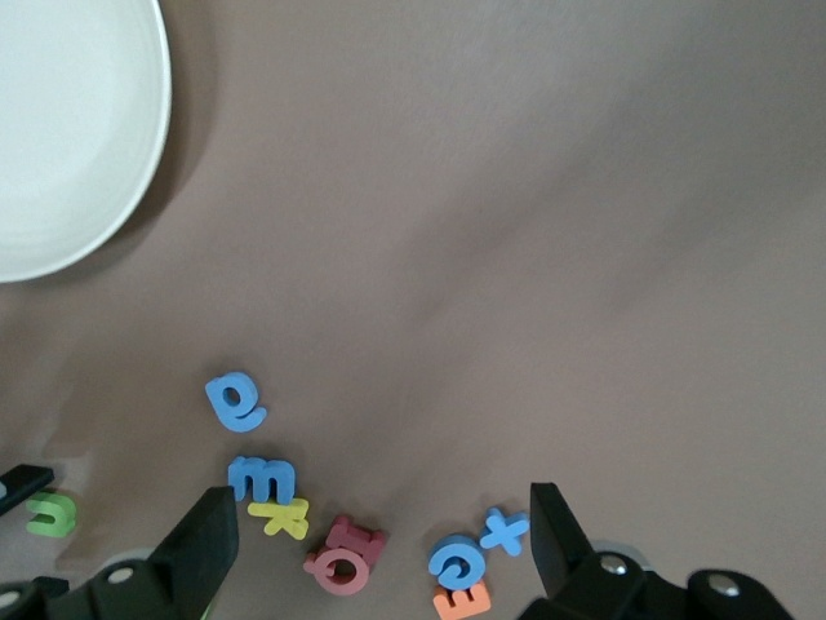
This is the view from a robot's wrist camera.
If you want to line up with the cream plate at (x=84, y=63), is it a left or a right move? My answer: left.
how far away is the cream plate at (x=84, y=63) from the camera in this shot The cream plate at (x=84, y=63) sits about 23.5 cm away.
